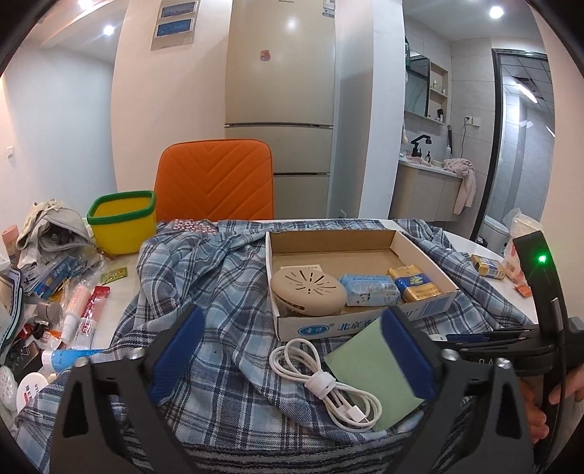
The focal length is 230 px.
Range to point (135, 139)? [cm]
116.8

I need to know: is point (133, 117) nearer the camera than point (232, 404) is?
no

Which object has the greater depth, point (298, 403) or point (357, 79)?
point (357, 79)

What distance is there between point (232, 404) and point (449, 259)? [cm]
37.8

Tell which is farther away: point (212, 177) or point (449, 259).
point (212, 177)

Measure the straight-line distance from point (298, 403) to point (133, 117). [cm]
176.0

